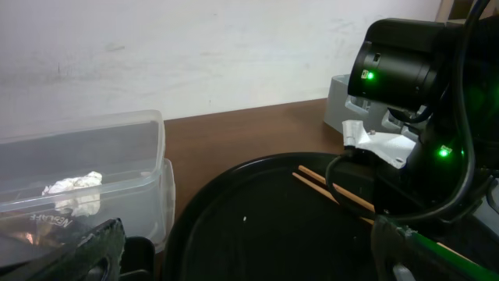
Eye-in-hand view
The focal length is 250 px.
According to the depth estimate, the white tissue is 9.0 inches from the camera.
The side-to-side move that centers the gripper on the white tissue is 6.0 inches to the left.
